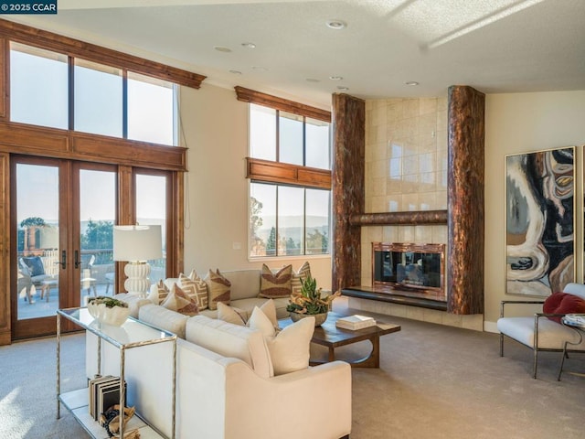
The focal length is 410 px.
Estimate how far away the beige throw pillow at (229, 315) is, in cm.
268.9
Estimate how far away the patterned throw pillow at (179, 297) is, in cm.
344.9
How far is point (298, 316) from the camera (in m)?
3.904
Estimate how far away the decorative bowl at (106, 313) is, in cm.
262.9
